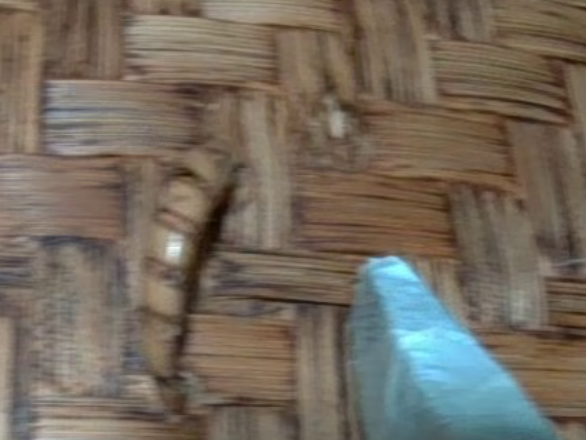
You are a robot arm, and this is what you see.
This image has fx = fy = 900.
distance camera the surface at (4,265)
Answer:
Looks like 12.9 centimeters.
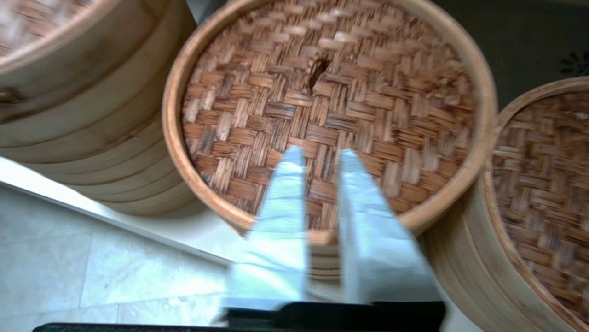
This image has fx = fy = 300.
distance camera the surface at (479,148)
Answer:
Looks like 21.1 centimeters.
